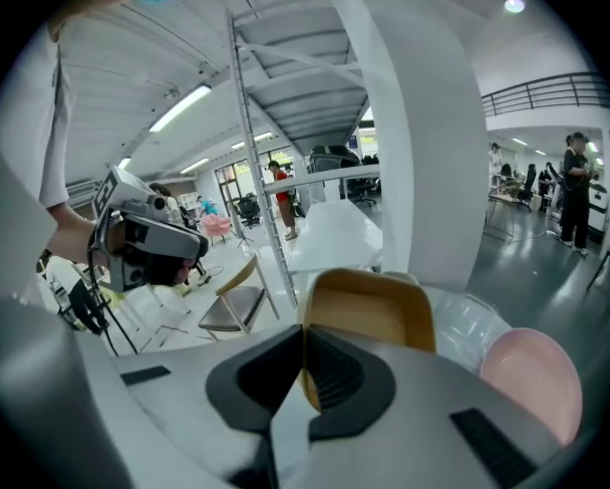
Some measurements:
* **container (x, y):** x=377, y=305
